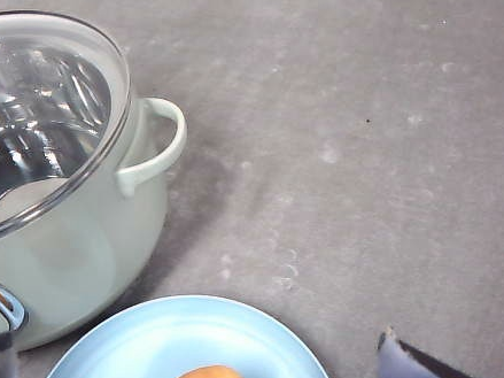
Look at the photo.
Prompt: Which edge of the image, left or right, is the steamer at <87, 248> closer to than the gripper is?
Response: left

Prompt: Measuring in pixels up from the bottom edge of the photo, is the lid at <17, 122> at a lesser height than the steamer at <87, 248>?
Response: no

